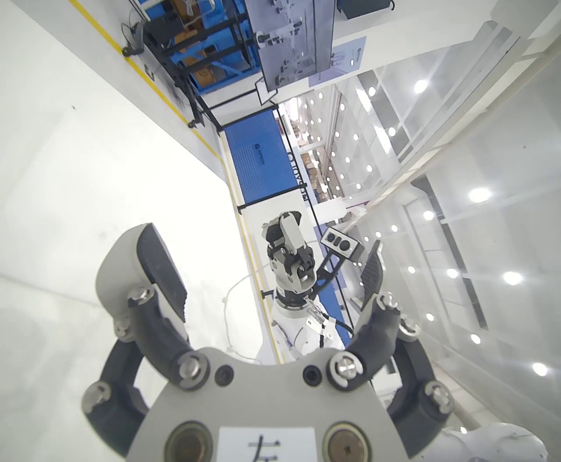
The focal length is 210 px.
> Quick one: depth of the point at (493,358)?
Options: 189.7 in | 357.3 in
189.7 in
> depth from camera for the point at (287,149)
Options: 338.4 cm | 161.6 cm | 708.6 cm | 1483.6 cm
338.4 cm
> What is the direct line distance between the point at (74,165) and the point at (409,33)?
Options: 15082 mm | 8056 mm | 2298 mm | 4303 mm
4303 mm
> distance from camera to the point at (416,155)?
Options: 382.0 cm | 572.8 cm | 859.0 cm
572.8 cm
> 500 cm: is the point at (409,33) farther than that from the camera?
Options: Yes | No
No
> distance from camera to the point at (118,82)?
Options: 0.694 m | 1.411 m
1.411 m
